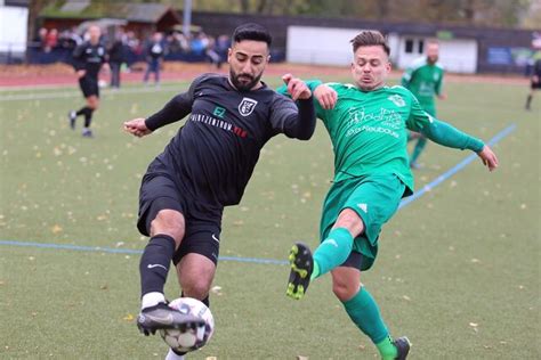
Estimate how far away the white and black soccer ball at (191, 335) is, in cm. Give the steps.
Edge pixels: (187, 297), (187, 351)
Physical size: about 27.9 cm
Apparent size = 351 - 297 = 54 px
Focal length: about 980 px
Distance = focal length * physical size / apparent size = 980 * 27.9 / 54 = 506.3 cm
